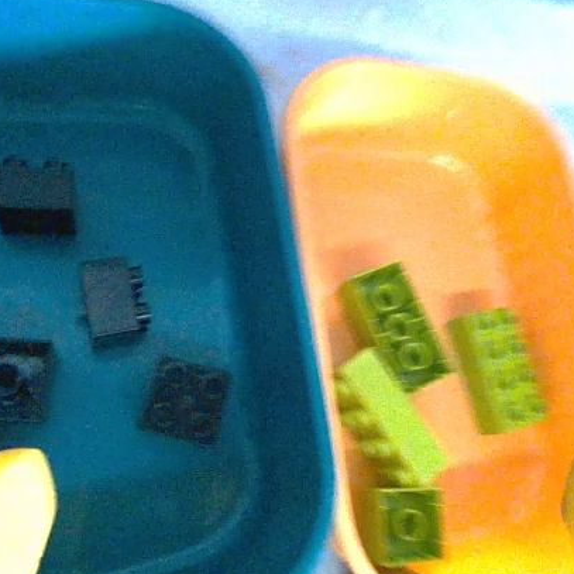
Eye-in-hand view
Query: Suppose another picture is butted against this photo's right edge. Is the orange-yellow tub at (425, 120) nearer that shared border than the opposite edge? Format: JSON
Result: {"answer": "yes"}
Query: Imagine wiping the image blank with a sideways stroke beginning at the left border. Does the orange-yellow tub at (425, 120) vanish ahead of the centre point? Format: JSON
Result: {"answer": "no"}
